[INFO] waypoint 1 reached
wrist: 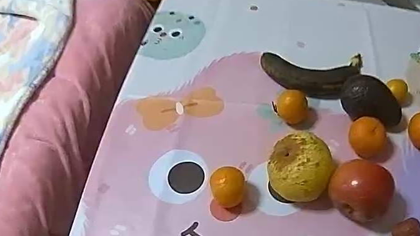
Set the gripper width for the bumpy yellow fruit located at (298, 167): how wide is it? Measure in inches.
Roughly 2.6 in.

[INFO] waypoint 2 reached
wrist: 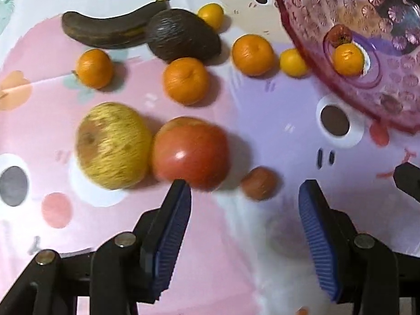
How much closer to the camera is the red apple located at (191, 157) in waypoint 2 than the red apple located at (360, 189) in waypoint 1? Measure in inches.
5.9 in.

